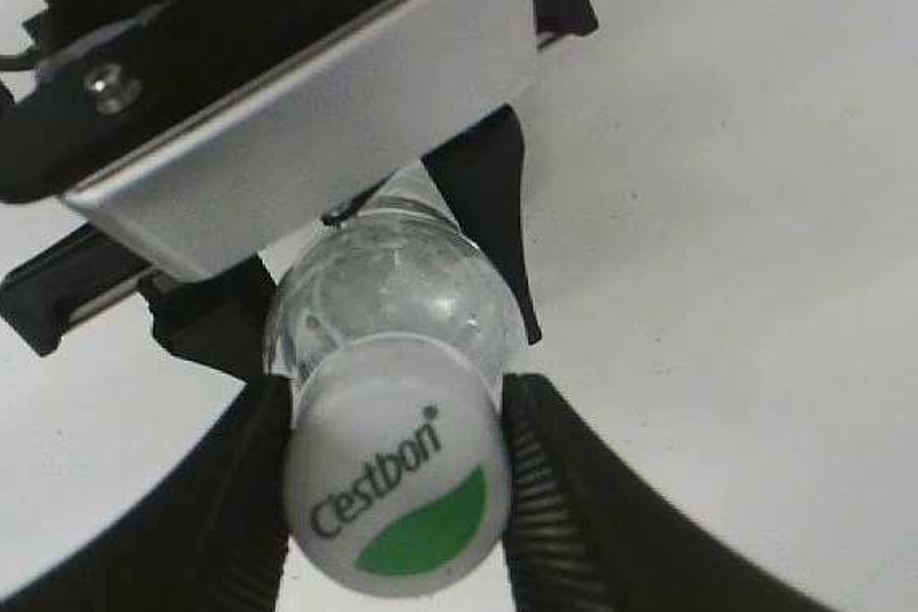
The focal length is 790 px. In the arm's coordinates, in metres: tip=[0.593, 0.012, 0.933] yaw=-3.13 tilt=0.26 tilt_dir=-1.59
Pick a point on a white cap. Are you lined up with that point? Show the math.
White cap: pixel (390, 495)
Spot straight below the gripper: (399, 434)
Gap right in the image ~ -0.001 m
Gap up in the image ~ 0.002 m
Image right, in the arm's axes = (cos(yaw), sin(yaw)) = (cos(-3.13), sin(-3.13)) = (-1.000, -0.012)
Image up, in the arm's axes = (-sin(yaw), cos(yaw)) = (0.012, -1.000)
Move = gap right * image right + gap up * image up = -0.001 * (-1.000, -0.012) + 0.002 * (0.012, -1.000) = (0.001, -0.002) m
Target = tip + move = (0.593, 0.012) + (0.001, -0.002) = (0.594, 0.010) m
Distance to move = sqrt(0.001**2 + (-0.002)**2) = 0.002 m
Lined up (within 0.02 m)? 0.002 < 0.02, so yes
